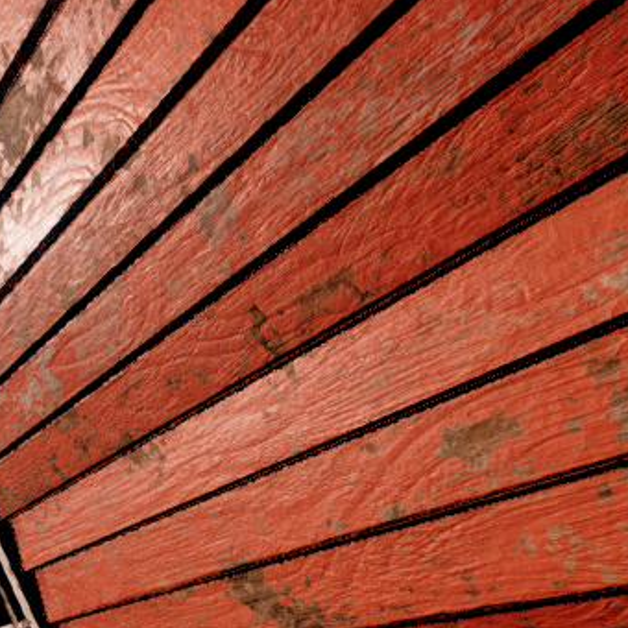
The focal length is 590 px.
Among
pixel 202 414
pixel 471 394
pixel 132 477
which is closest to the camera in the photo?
pixel 471 394

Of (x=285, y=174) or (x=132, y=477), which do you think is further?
(x=132, y=477)

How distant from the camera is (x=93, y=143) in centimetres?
152

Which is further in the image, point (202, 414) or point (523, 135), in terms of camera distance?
point (202, 414)

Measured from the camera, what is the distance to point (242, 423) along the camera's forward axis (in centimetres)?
141

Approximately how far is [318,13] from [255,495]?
1.04 m

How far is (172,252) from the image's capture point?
1453mm

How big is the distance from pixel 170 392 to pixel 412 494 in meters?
0.66

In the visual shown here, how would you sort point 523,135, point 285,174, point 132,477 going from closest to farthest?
point 523,135
point 285,174
point 132,477

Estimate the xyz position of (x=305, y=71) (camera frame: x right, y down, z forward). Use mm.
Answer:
(-28, -455, 1227)

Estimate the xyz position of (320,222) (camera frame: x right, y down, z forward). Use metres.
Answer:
(0.00, -0.18, 1.27)

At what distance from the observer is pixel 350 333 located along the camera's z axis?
1.26 metres

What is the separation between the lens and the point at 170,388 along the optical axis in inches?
59.2

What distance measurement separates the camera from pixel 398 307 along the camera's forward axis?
1.21 metres

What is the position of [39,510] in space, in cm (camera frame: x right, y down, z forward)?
(-97, 69, 189)

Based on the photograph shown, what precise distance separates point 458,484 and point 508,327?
316 mm

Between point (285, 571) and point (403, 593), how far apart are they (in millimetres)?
308

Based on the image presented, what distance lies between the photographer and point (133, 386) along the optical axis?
1.58 metres

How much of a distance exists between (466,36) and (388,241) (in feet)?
1.12

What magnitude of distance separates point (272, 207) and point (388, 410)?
1.61 ft

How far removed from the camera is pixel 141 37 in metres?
1.42

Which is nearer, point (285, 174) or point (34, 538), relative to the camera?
point (285, 174)

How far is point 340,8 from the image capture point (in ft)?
3.90
